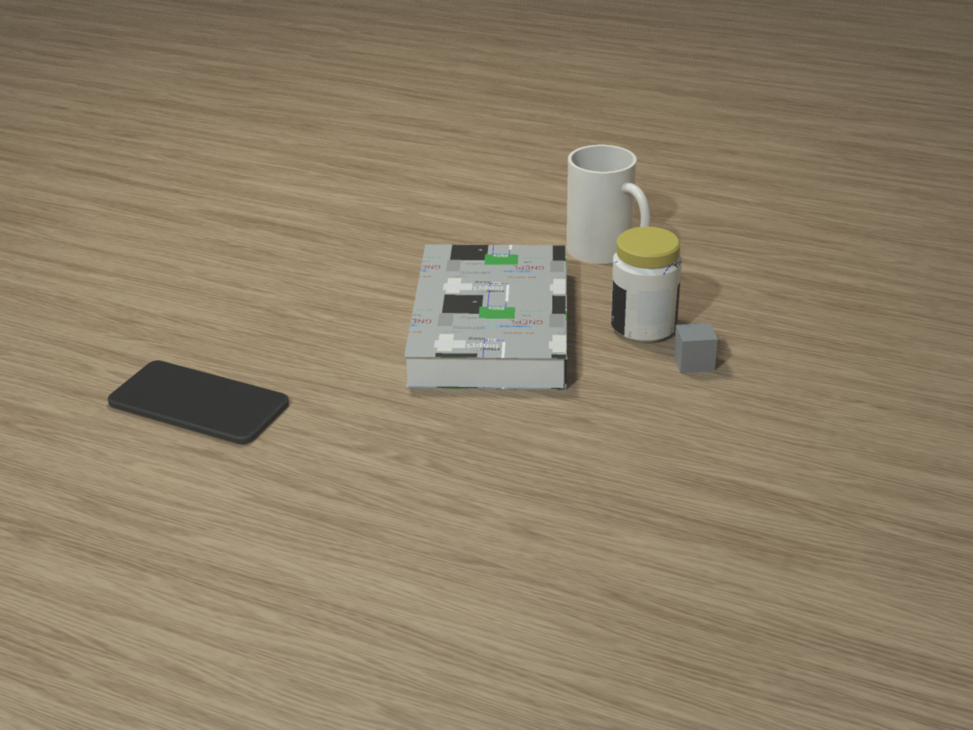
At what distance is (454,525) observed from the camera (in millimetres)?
995

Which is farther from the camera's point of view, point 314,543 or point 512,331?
point 512,331

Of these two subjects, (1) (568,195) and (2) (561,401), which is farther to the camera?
(1) (568,195)

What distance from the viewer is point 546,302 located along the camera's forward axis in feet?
3.967

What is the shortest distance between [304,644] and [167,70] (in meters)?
1.196

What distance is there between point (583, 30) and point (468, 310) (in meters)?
0.908

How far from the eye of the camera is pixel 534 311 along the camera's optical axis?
1197 millimetres

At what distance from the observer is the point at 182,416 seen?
1110mm

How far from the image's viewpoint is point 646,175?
152.1cm

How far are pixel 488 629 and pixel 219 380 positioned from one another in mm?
394

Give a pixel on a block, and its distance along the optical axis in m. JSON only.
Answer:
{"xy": [695, 348], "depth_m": 1.152}

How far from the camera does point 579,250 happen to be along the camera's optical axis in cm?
134.3

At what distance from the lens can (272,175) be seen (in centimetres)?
154.2

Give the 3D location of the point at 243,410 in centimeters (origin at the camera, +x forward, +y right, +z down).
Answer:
(111.5, -21.4, 4.0)

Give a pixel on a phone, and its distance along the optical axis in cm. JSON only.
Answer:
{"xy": [199, 401], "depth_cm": 112.8}

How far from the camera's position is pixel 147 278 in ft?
4.377

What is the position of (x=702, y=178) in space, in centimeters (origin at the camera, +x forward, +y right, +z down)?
(151.2, 25.8, -22.3)

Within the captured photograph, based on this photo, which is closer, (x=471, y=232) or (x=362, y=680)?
(x=362, y=680)

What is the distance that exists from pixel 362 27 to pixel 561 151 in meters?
0.564
